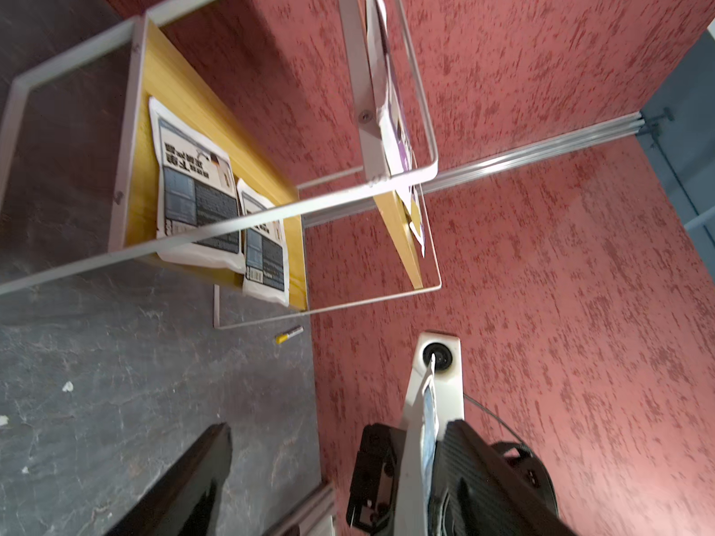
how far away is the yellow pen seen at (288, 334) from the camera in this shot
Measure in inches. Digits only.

27.6

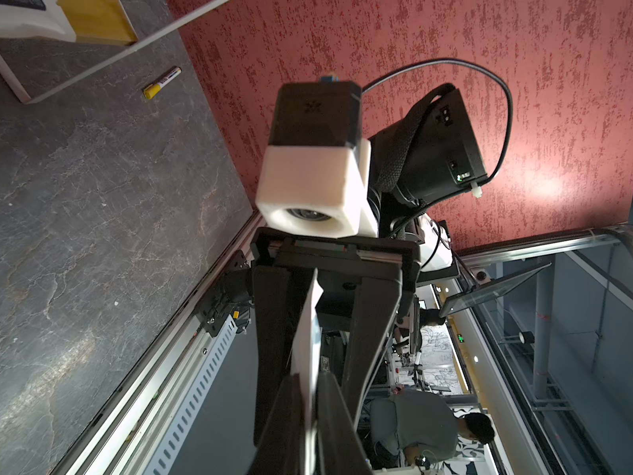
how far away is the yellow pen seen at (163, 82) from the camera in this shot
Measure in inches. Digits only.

19.5

